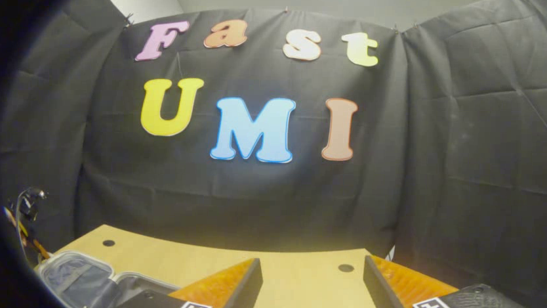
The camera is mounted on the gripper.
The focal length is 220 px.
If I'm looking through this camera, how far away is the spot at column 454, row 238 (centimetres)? It's roughly 54.2 cm from the lens.
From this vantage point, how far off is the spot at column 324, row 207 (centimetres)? Depth: 81.5 cm.
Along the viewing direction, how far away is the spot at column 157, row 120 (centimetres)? That's 78.7 cm.
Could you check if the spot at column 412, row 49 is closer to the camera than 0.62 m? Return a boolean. False
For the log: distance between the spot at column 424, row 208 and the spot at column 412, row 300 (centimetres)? I get 85.7 cm.
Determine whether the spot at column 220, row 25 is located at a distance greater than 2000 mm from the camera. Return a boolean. False
